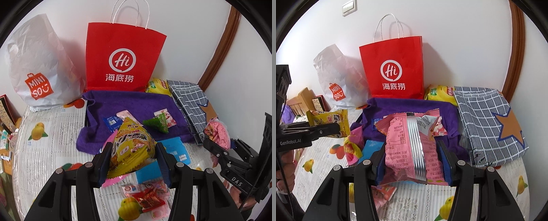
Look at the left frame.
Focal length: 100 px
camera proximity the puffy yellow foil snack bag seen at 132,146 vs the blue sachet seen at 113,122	puffy yellow foil snack bag
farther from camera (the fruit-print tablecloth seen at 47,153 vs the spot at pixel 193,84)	spot at pixel 193,84
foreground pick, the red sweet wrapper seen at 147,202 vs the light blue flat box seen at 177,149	red sweet wrapper
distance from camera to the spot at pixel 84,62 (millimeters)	329
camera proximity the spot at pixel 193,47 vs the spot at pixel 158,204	spot at pixel 158,204
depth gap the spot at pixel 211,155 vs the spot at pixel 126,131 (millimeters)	28
